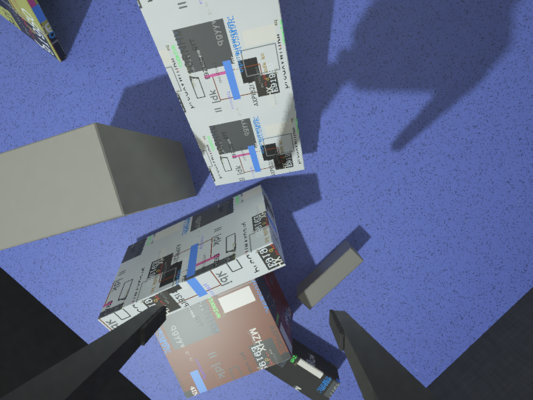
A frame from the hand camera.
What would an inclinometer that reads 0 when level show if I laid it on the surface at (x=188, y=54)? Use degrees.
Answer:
41
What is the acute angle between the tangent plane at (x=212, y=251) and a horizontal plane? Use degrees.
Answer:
63
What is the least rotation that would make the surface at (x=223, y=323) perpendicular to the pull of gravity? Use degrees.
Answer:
0
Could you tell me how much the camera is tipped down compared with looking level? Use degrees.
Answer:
82
